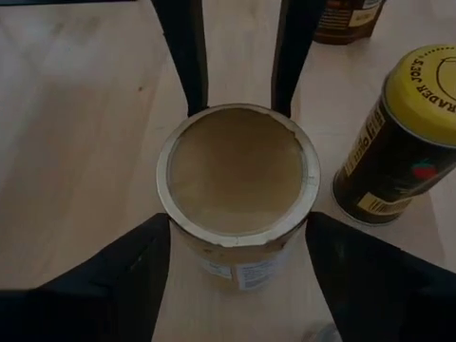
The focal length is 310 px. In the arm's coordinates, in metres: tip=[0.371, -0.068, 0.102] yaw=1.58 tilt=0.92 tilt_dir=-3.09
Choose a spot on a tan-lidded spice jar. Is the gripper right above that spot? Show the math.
Tan-lidded spice jar: pixel (441, 115)
Where the gripper would land: (240, 227)
Offset right in the image ≈ 0.079 m
Offset up in the image ≈ 0.038 m
Image right, in the arm's axes = (cos(yaw), sin(yaw)) = (cos(1.58), sin(1.58)) = (-0.009, 1.000)
Image up, in the arm's axes = (-sin(yaw), cos(yaw)) = (-1.000, -0.009)
Move = offset right * image right + offset up * image up = 0.079 * (-0.009, 1.000) + 0.038 * (-1.000, -0.009) = (-0.039, 0.079) m
Goal = tip + move = (0.371, -0.068) + (-0.039, 0.079) = (0.332, 0.011) m
Length of the move = sqrt((-0.039)^2 + 0.079^2) = 0.088 m
Lined up (within 0.02 m)? 0.088 >= 0.02, so no
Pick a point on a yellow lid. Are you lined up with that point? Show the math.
Yellow lid: pixel (449, 86)
Where the gripper would land: (240, 227)
Offset right in the image ≈ 0.085 m
Offset up in the image ≈ 0.049 m
Image right, in the arm's axes = (cos(yaw), sin(yaw)) = (cos(1.58), sin(1.58)) = (-0.009, 1.000)
Image up, in the arm's axes = (-sin(yaw), cos(yaw)) = (-1.000, -0.009)
Move = offset right * image right + offset up * image up = 0.085 * (-0.009, 1.000) + 0.049 * (-1.000, -0.009) = (-0.050, 0.085) m
Goal = tip + move = (0.371, -0.068) + (-0.050, 0.085) = (0.321, 0.017) m
Length of the move = sqrt((-0.050)^2 + 0.085^2) = 0.099 m
Lined up (within 0.02 m)? 0.099 >= 0.02, so no
